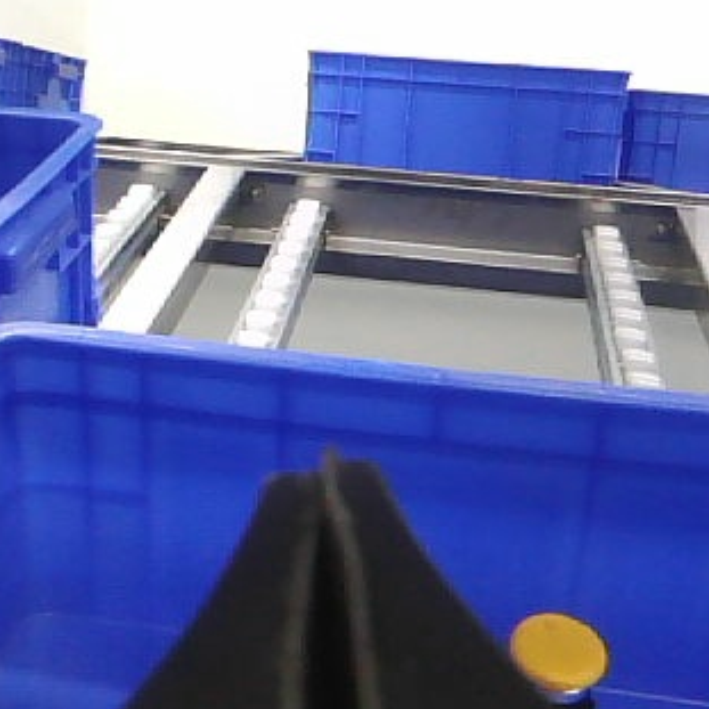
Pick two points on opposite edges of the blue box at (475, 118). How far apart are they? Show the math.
Physical size: about 41.4 cm
Edge pixels: (310, 107), (621, 128)
Apparent size = sqrt((621 - 310)^2 + (128 - 107)^2) = 312 px
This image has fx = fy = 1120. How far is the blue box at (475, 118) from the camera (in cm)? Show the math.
Depth = focal length * physical size / apparent size = 1120 * 41.4 / 312 = 148.6 cm
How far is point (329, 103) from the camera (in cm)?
151.9
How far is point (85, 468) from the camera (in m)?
0.531
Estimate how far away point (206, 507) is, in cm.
52.8
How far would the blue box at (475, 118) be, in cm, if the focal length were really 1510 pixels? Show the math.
Depth = focal length * physical size / apparent size = 1510 * 41.4 / 312 = 200.4 cm
